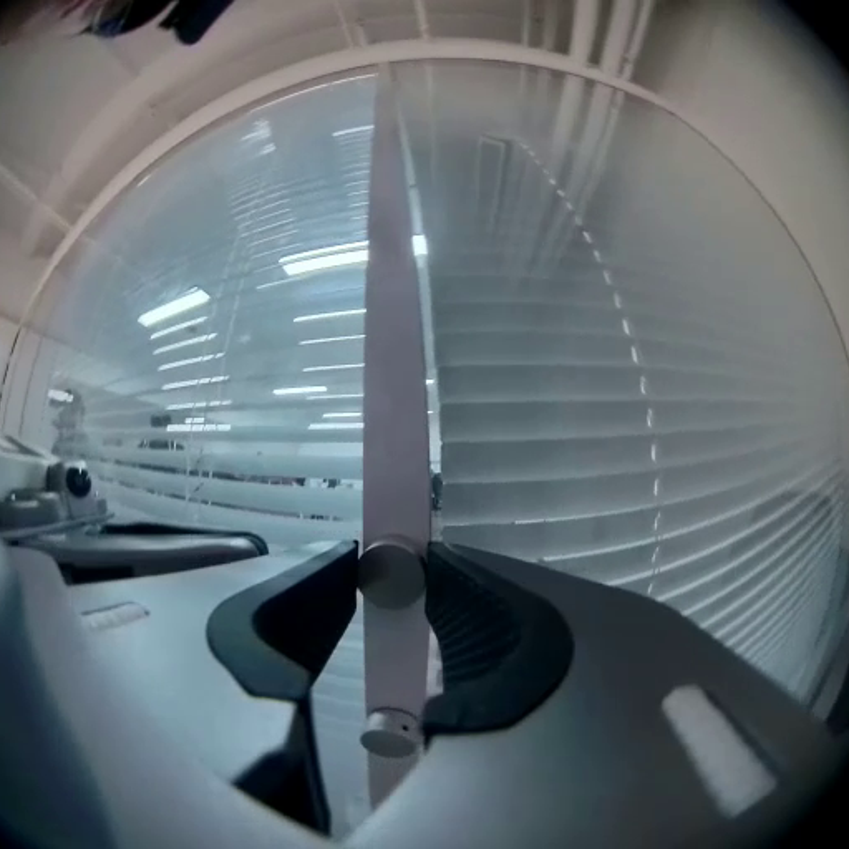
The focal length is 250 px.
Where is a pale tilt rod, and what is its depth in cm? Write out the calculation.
Pixel: (395, 415)
Opposite edges: (363, 447), (427, 448)
Apparent size = √((427 - 363)² + (448 - 447)²) = 64 px
Physical size ≈ 3.3 cm
Distance = focal length · physical size / apparent size = 250 · 3.3 / 64 = 12.9 cm
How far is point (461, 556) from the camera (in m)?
0.082
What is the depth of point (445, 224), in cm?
16.8
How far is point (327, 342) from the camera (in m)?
0.173
